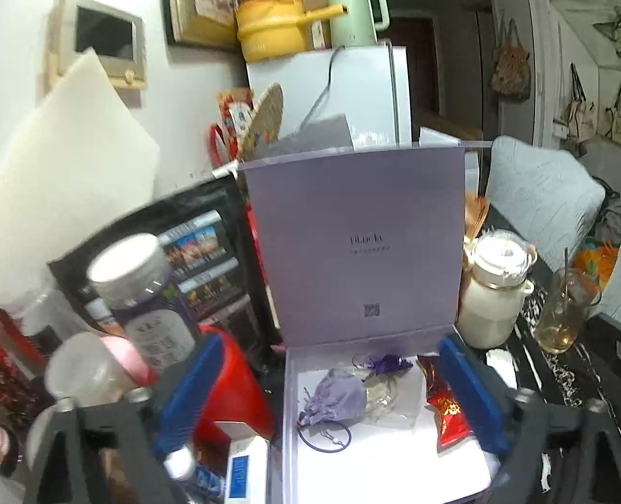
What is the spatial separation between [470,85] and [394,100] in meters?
2.484

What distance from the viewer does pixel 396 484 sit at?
0.228 meters

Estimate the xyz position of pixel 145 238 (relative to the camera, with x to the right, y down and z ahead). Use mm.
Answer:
(-119, -10, 186)

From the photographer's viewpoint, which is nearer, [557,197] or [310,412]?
[310,412]

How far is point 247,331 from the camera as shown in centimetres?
34.2

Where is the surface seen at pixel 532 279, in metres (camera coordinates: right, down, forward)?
(0.429, 0.054, 0.447)

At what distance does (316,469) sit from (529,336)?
36.2cm

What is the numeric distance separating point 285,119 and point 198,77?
0.321 m

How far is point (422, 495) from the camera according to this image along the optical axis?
0.209 m

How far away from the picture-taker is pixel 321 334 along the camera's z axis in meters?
0.346

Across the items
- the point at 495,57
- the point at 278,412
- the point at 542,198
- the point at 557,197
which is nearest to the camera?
the point at 278,412

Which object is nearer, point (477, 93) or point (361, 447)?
point (361, 447)

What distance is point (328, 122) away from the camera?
46.7 centimetres

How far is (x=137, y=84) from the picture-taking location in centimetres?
38.2

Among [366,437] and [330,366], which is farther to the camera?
[330,366]

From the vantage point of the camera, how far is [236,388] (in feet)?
0.770

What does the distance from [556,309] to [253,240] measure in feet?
1.328

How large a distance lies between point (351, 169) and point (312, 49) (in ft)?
2.821

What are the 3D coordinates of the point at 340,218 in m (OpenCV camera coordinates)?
(0.029, -0.033, 0.286)

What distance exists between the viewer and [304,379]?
369 mm

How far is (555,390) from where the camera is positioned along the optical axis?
0.259 m

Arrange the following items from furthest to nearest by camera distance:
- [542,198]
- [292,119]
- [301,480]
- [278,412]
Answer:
1. [292,119]
2. [542,198]
3. [278,412]
4. [301,480]

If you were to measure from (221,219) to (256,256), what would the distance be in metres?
0.060
